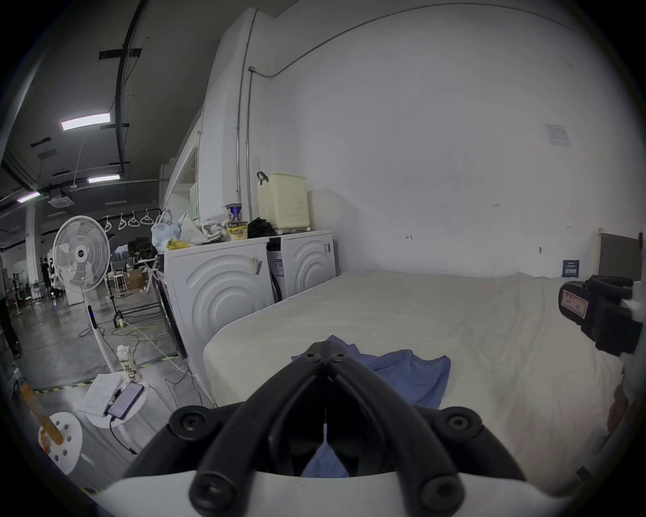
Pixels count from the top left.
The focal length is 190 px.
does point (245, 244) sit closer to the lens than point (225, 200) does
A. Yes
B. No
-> A.
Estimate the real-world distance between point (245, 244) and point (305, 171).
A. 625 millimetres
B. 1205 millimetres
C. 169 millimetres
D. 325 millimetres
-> B.
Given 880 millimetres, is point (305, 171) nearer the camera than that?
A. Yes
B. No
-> B.
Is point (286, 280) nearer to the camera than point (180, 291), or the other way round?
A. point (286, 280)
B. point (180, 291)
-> B.
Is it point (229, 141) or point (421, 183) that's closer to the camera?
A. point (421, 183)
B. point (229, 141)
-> A.
